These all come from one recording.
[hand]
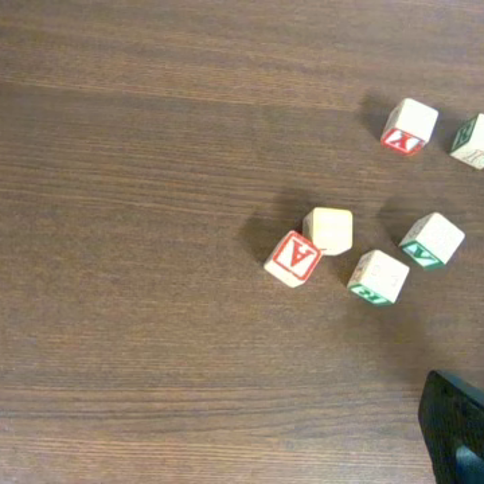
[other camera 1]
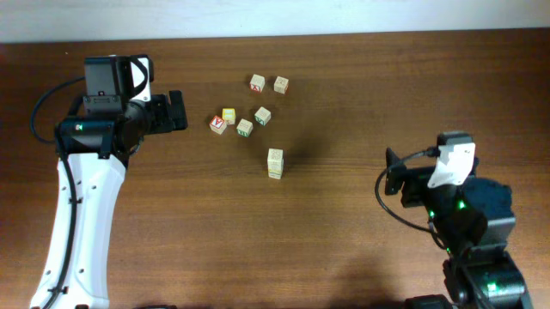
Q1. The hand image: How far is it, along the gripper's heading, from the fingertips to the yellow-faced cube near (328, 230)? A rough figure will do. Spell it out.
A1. Two hundred thirty-five millimetres

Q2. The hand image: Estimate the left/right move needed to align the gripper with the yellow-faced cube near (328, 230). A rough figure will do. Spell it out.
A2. Right: ninety-two millimetres

